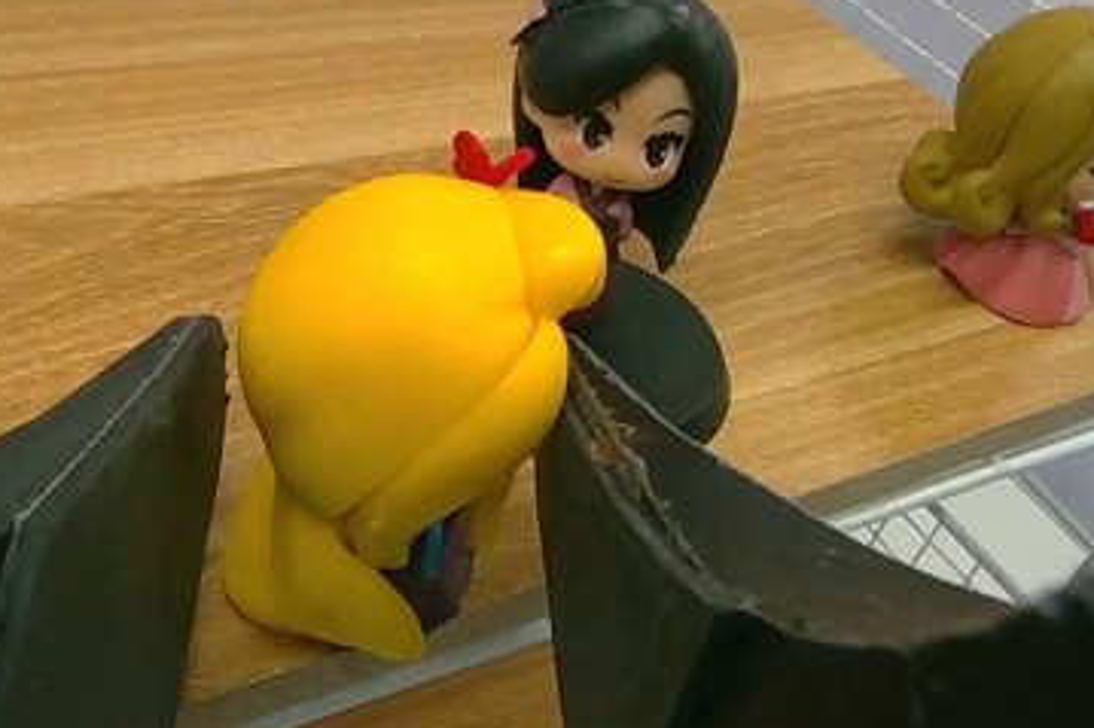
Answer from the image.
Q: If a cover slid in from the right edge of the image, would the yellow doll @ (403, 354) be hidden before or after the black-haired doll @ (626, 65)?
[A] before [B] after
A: [B]
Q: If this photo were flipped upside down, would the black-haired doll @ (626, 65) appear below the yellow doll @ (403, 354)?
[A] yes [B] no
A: [A]
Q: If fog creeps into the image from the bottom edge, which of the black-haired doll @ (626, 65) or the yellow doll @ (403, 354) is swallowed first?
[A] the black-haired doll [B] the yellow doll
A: [B]
